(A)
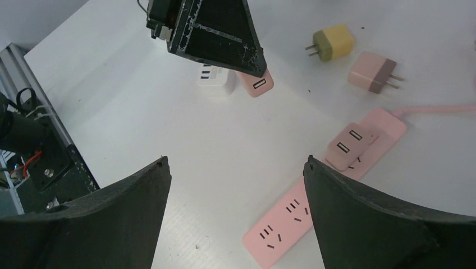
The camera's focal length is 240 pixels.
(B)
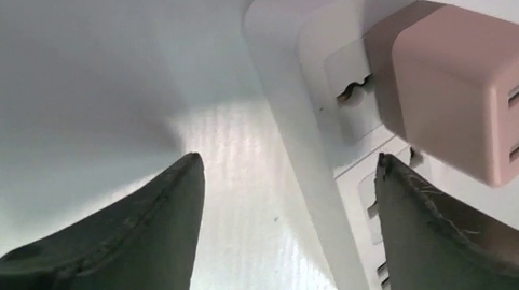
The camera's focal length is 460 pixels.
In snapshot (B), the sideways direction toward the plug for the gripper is right.
